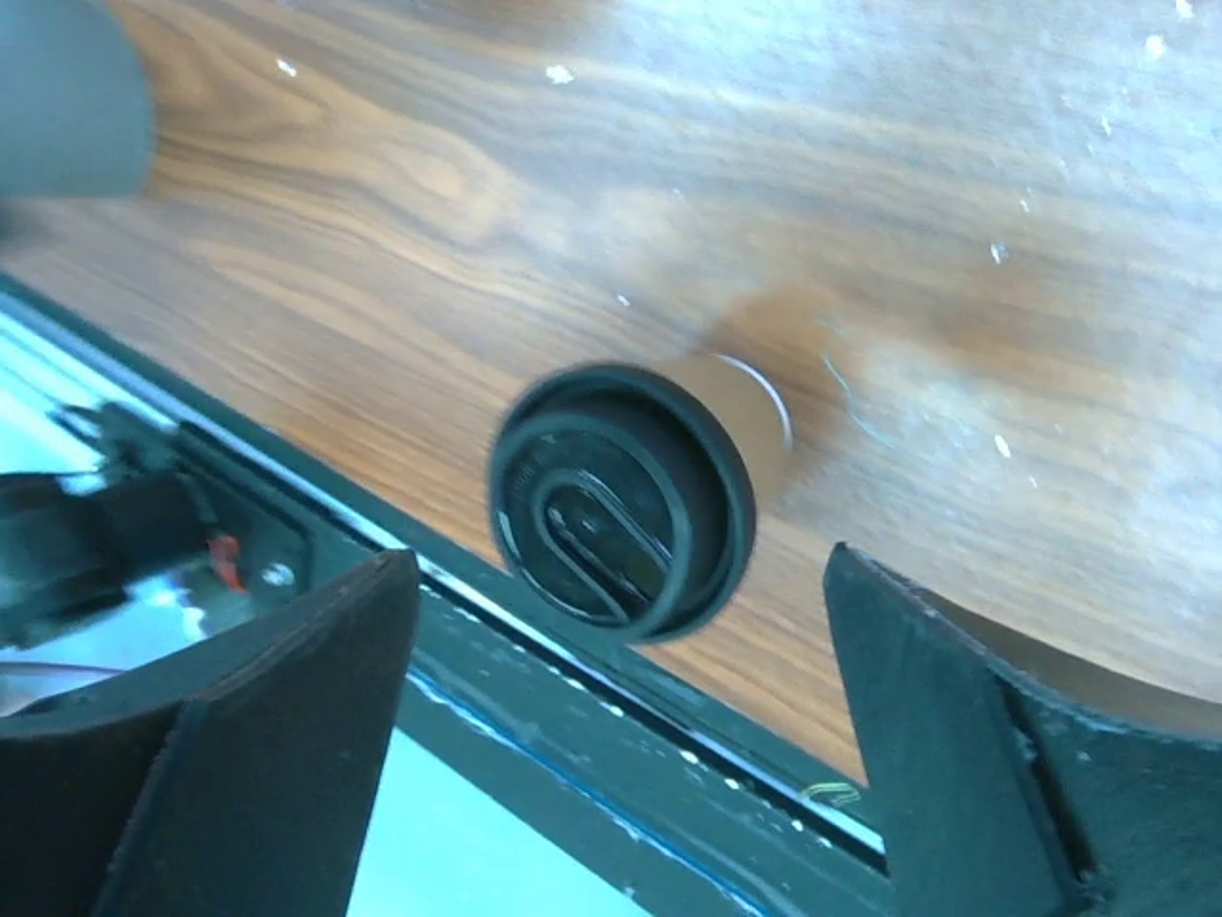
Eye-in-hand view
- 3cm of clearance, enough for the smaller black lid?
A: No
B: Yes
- A
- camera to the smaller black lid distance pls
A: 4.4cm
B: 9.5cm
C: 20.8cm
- C
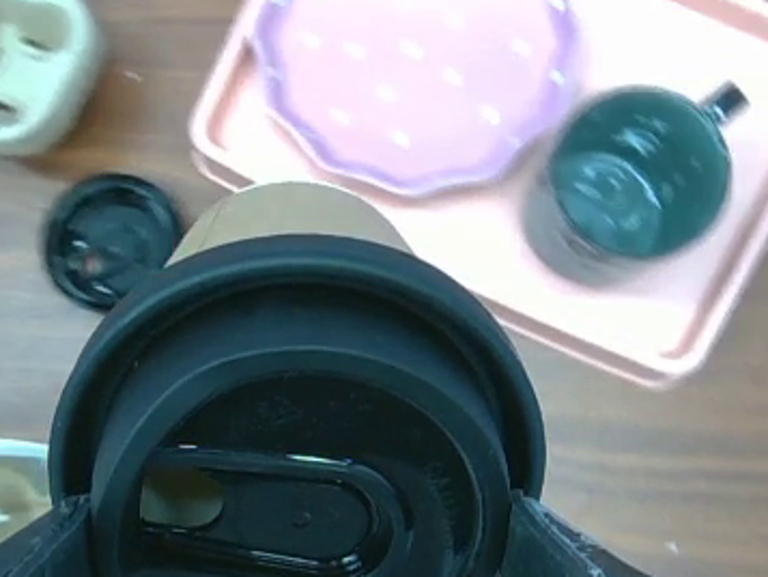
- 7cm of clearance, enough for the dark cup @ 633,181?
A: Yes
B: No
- B
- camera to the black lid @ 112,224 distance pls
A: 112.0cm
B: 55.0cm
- B
